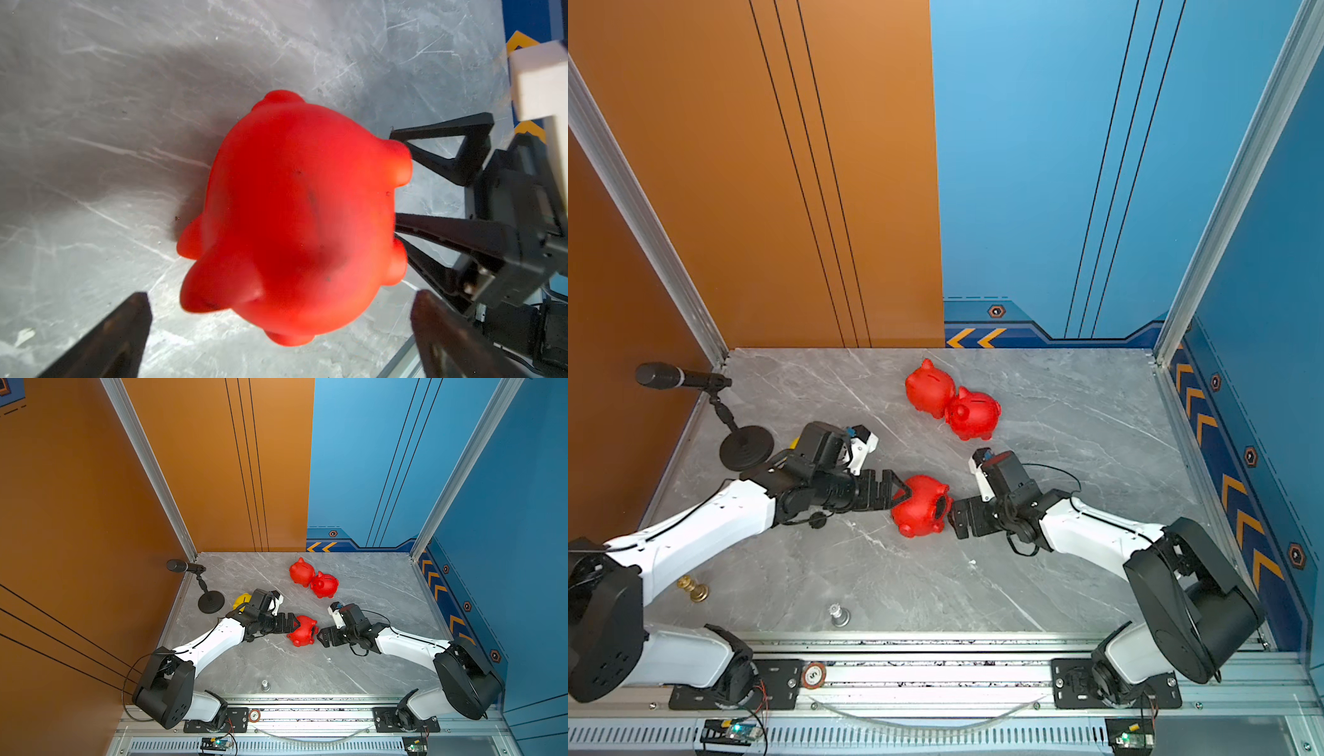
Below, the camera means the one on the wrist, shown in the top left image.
> The gripper tips — how far from the pig near (295, 215), in cm?
Roughly 2.9 cm.
